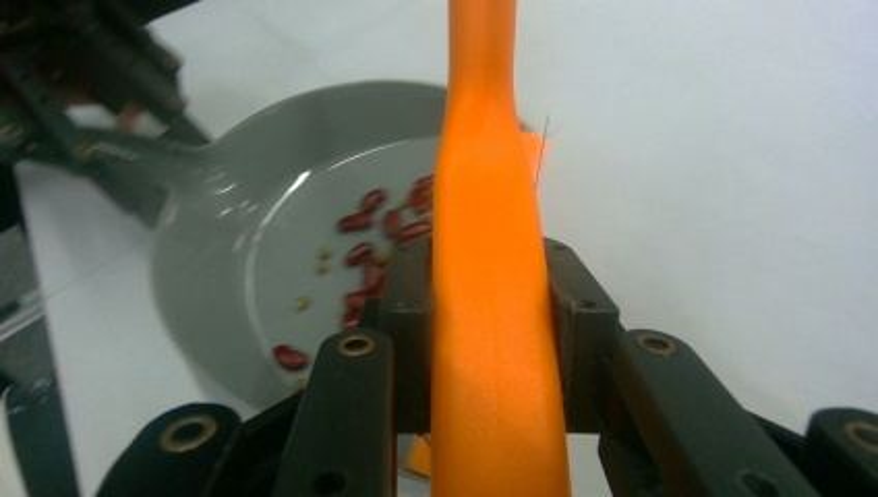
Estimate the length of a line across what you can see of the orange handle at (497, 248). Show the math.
Actual size ~ 2.3 cm
Edge pixels: (431, 248), (543, 248)
Apparent size = 543 - 431 = 112 px
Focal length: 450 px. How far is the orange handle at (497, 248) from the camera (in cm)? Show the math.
Depth = focal length * actual size / apparent size = 450 * 2.3 / 112 = 9.2 cm
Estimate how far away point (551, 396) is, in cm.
7.5
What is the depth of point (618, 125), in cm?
24.3
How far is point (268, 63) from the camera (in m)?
0.330
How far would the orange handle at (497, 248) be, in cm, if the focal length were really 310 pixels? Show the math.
Depth = focal length * actual size / apparent size = 310 * 2.3 / 112 = 6.4 cm
